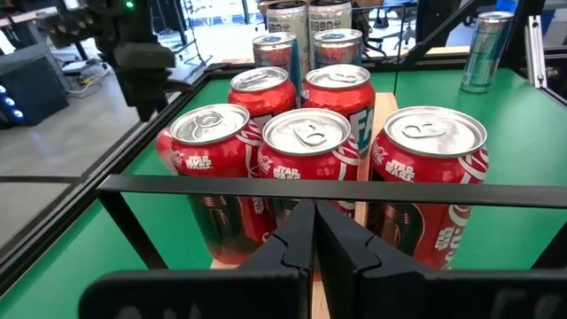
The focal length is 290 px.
the spot at (x=234, y=209) depth value: 0.204 m
the spot at (x=187, y=258) depth value: 0.322 m
the spot at (x=68, y=221) depth value: 0.384 m
